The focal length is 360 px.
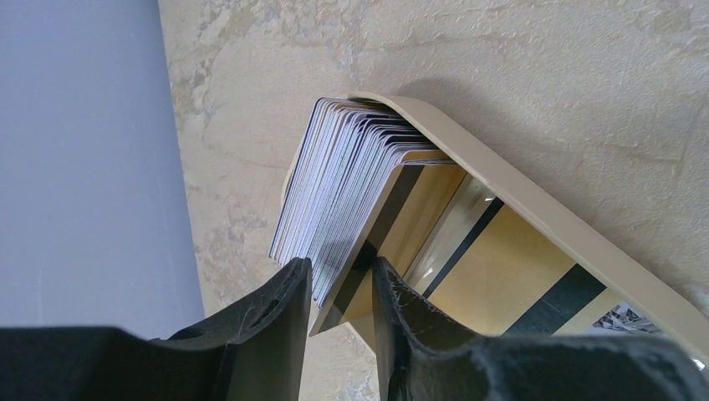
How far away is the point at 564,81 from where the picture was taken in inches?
5.43

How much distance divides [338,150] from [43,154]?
0.302 m

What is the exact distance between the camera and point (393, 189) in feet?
0.434

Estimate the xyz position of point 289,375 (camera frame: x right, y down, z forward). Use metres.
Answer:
(-0.019, 0.047, 0.099)

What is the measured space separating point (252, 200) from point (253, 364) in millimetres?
230

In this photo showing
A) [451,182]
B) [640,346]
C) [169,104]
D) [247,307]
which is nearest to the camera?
[640,346]

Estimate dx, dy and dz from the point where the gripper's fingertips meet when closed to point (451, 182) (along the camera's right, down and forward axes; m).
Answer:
(0.047, -0.034, 0.008)

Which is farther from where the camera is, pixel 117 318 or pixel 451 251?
pixel 117 318

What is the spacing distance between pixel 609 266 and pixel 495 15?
107mm

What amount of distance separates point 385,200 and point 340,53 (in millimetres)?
110

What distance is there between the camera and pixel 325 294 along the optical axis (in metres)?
0.149

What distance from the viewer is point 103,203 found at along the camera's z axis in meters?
0.333

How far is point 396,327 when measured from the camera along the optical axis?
0.077 metres

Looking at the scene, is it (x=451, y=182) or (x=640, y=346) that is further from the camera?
(x=451, y=182)

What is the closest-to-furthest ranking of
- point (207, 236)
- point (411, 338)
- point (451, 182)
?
point (411, 338) < point (451, 182) < point (207, 236)

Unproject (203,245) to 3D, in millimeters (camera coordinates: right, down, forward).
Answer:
(-151, 40, 346)

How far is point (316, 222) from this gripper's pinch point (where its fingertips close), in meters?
0.020

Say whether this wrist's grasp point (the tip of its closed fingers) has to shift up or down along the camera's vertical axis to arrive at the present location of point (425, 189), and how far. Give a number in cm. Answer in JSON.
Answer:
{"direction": "up", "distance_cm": 3.1}

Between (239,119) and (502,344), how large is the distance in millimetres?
274

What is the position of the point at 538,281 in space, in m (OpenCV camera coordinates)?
(0.076, 0.033, 0.152)

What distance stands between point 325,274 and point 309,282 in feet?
0.047

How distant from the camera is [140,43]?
1.131ft

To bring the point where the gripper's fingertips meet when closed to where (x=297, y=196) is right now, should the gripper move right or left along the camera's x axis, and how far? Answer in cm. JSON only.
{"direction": "left", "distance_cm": 2.0}

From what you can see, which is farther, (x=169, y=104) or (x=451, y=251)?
(x=169, y=104)

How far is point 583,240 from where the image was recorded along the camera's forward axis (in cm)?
12.3

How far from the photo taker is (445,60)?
0.165m

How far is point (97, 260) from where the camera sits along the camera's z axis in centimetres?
33.3
